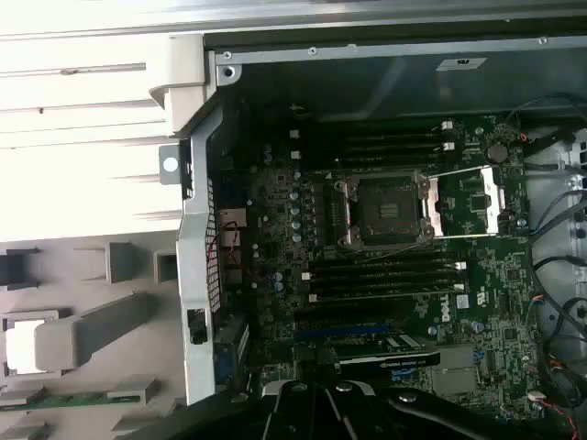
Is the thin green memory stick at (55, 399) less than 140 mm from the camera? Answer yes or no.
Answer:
No.
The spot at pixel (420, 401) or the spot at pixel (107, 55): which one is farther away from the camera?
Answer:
My answer is the spot at pixel (107, 55).
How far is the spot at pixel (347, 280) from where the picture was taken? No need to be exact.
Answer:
356 mm.
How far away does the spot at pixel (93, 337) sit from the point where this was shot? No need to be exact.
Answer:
I'd say 246 mm.
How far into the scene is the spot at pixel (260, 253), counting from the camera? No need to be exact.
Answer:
Roughly 354 mm from the viewpoint.
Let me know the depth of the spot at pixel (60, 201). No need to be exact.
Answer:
It's about 370 mm away.
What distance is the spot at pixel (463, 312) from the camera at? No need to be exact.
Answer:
361 mm or so.
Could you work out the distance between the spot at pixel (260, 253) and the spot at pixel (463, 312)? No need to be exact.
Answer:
About 211 mm apart.
